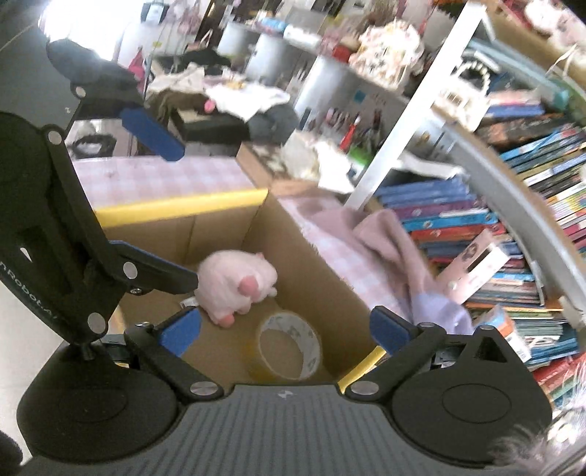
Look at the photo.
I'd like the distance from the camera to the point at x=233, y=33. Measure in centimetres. It's roughly 109.4 cm from the lens.
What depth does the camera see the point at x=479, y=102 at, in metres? 0.378 m from the camera.
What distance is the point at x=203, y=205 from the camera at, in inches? Roughly 11.2 in from the viewpoint.
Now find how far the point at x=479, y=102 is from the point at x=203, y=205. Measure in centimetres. I get 53.6 cm.
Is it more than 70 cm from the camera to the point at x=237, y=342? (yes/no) no
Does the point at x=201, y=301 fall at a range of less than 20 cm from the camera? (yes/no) no
